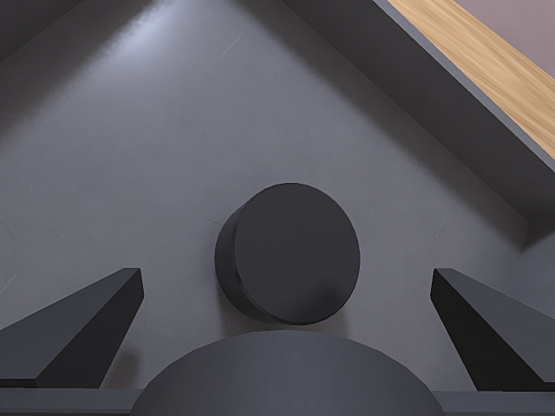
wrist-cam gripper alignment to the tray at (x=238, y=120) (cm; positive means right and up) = [-2.4, 4.7]
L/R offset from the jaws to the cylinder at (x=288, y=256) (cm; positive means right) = 0.1
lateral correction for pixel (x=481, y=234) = right
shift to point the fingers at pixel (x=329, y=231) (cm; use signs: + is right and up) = [1.8, 0.6]
